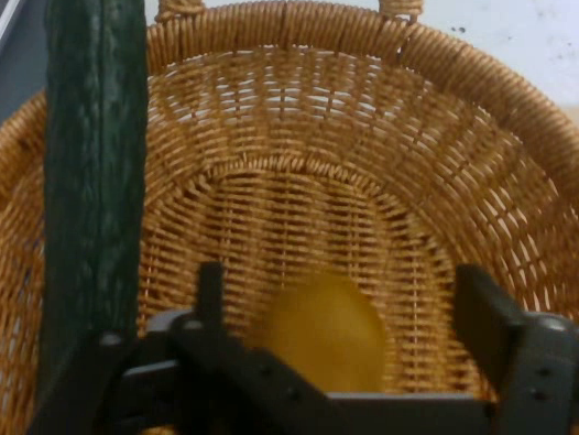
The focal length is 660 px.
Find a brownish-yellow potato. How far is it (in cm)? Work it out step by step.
Location: (323, 327)
Edges: (278, 296), (383, 367)
Apparent size = √((383 - 278)² + (367 - 296)²) = 127 px
True size ≈ 5.4 cm
Depth = focal length × true size / apparent size = 660 × 5.4 / 127 = 28.1 cm
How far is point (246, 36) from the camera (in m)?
0.29
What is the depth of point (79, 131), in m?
0.23
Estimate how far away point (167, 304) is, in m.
0.31
